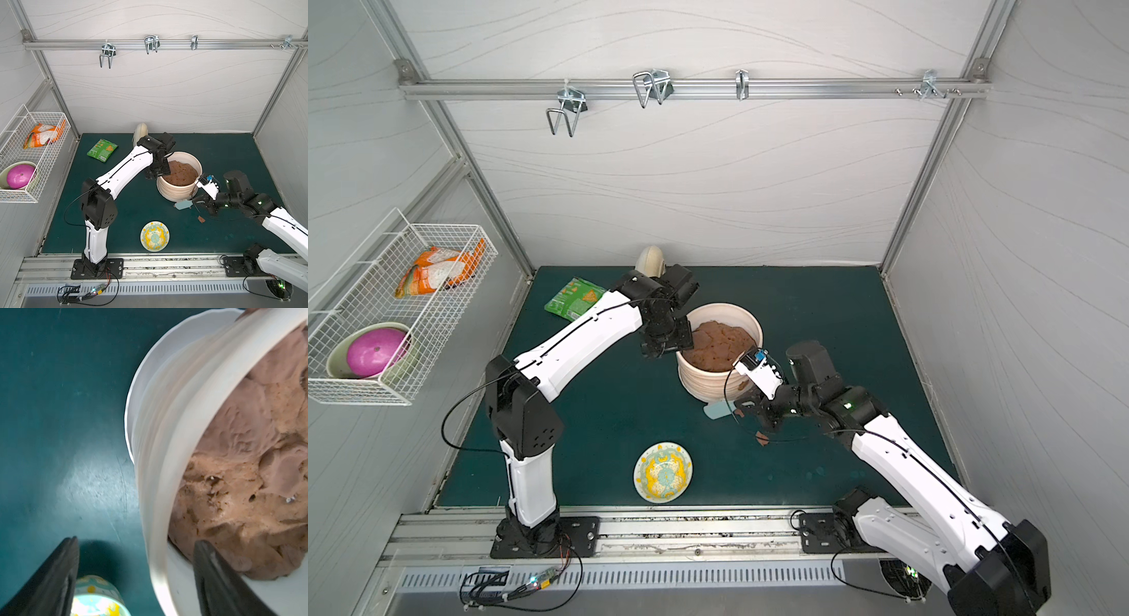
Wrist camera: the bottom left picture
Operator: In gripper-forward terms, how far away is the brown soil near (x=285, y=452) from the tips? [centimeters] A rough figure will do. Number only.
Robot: 5
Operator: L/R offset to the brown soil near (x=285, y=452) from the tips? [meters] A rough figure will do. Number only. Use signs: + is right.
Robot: 0.10
